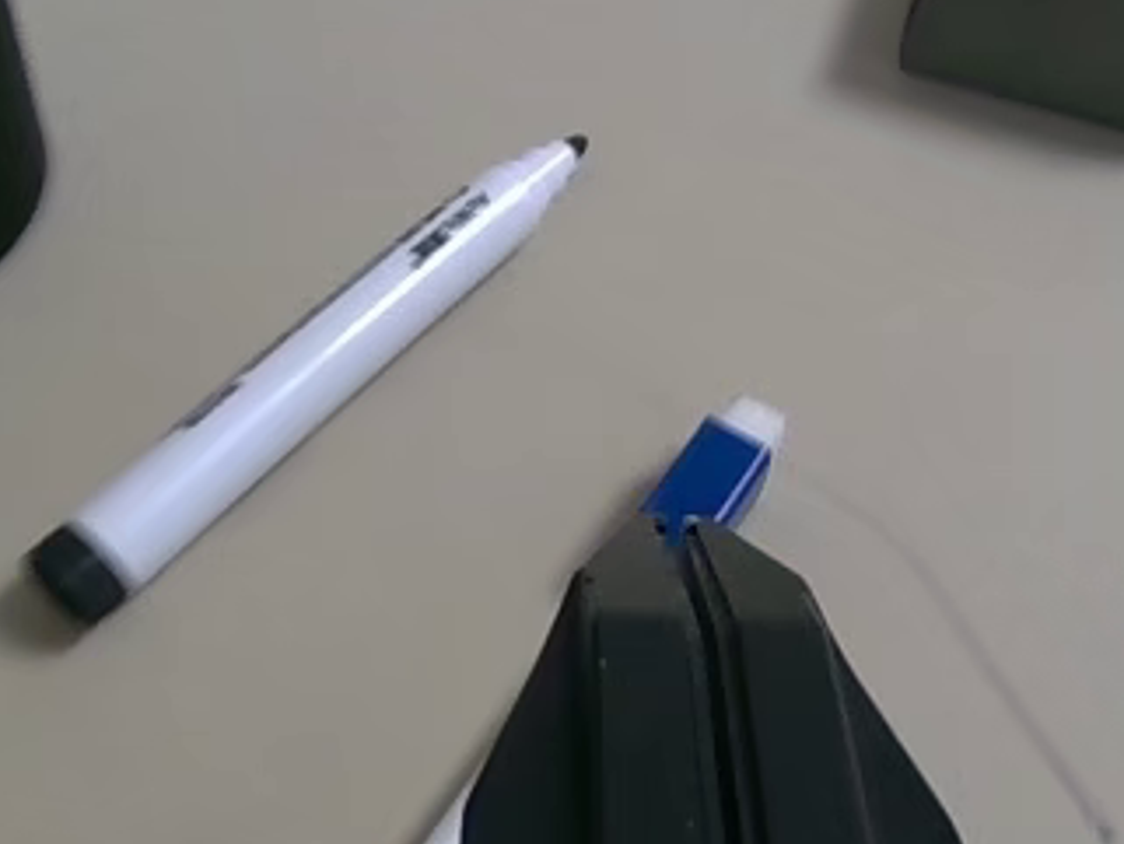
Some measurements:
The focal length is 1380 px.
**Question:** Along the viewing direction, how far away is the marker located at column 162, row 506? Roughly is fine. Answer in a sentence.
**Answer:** The marker located at column 162, row 506 lies at roughly 8 in from the camera.

